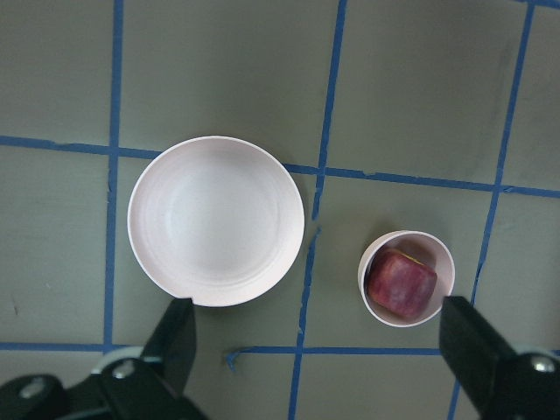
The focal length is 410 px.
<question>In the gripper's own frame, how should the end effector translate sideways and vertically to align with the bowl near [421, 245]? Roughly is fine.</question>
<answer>right 15 cm, then down 8 cm</answer>
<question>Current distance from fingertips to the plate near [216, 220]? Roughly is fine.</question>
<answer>34 cm</answer>
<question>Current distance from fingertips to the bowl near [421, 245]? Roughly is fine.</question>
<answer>39 cm</answer>
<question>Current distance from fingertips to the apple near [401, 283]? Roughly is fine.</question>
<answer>35 cm</answer>
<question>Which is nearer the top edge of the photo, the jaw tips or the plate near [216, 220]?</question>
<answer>the plate near [216, 220]</answer>
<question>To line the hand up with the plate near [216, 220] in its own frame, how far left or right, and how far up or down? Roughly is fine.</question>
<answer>left 10 cm, then down 4 cm</answer>
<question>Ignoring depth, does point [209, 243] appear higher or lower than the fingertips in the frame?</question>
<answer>higher</answer>
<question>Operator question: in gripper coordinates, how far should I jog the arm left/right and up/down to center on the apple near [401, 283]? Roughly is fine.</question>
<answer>right 12 cm, then down 12 cm</answer>
